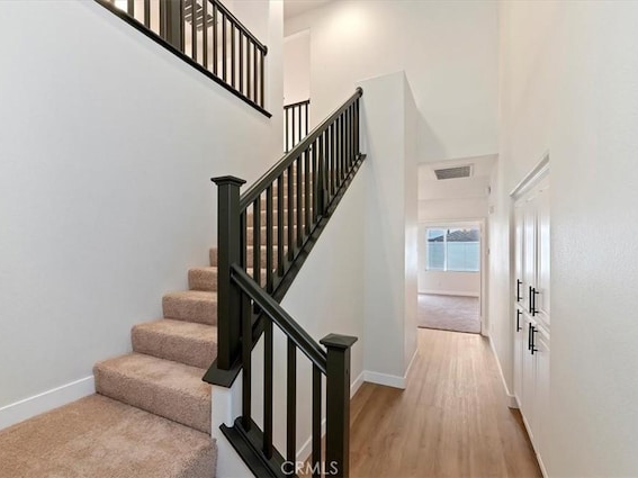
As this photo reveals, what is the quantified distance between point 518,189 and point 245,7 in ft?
13.0

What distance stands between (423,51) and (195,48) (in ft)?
10.8

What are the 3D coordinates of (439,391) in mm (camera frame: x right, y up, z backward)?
(1258, -1603, -3213)

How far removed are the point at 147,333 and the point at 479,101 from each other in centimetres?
464

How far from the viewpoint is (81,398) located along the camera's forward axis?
1933 mm

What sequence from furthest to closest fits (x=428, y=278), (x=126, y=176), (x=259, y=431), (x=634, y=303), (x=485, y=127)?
1. (x=428, y=278)
2. (x=485, y=127)
3. (x=126, y=176)
4. (x=259, y=431)
5. (x=634, y=303)

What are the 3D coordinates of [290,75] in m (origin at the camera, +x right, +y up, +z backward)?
(-0.65, 3.76, -7.06)

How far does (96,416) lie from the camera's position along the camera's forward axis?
174 centimetres

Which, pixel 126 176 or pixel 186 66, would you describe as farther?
pixel 186 66

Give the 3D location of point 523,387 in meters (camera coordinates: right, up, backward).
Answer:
(1.75, -1.27, -2.63)

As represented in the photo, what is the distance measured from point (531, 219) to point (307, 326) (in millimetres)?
1930

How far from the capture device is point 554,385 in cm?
174

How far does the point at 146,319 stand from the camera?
2.37 m

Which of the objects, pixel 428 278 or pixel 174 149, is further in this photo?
pixel 428 278

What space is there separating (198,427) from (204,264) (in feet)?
5.24

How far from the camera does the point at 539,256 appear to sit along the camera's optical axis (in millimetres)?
2180

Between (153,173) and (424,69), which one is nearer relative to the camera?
(153,173)

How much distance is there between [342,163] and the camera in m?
3.14

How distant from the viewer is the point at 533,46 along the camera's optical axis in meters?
2.15

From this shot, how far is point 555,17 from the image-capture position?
1.67 meters

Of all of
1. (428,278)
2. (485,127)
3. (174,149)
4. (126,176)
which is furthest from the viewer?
(428,278)

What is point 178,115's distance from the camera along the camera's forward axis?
2684mm

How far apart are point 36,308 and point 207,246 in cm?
138
